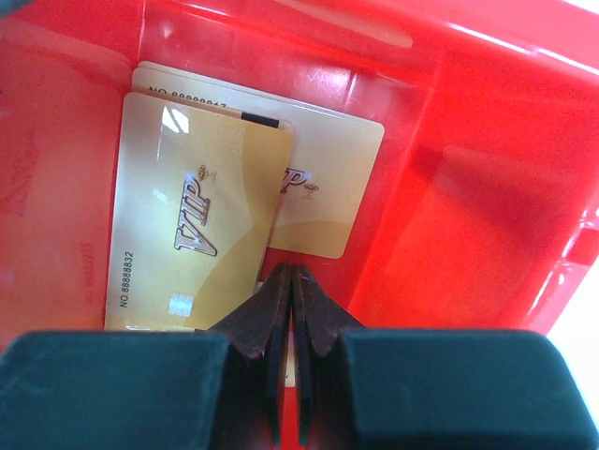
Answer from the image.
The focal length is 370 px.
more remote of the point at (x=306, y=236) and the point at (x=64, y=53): The point at (x=306, y=236).
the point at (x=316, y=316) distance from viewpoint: 89 millimetres.
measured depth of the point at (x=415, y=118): 138 millimetres.
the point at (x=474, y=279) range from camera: 103 millimetres.
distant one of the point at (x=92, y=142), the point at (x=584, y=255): The point at (x=92, y=142).
